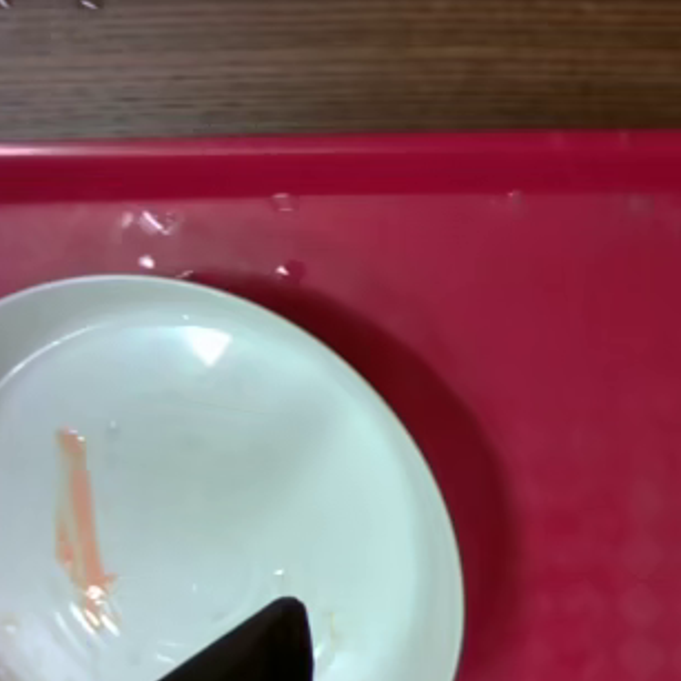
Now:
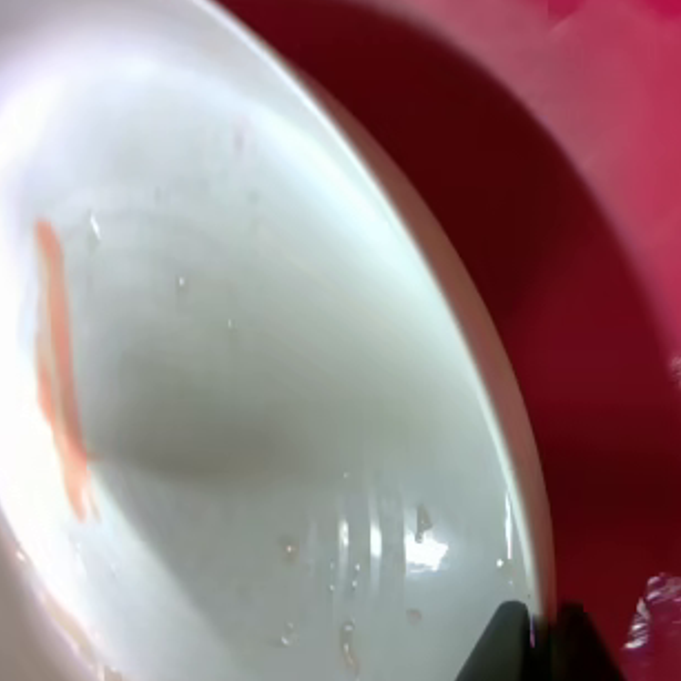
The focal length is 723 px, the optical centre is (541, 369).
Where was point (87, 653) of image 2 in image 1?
out of view
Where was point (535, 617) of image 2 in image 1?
on the gripper
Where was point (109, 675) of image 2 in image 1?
out of view
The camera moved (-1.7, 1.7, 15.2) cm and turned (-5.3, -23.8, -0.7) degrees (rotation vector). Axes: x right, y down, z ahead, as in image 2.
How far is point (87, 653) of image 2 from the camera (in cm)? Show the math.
Match in image 1: out of view, so can't triangulate
Depth ≈ 16.4 cm
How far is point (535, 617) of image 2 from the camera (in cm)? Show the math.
Match in image 1: it moves with the camera, so can't triangulate
Depth ≈ 9.4 cm
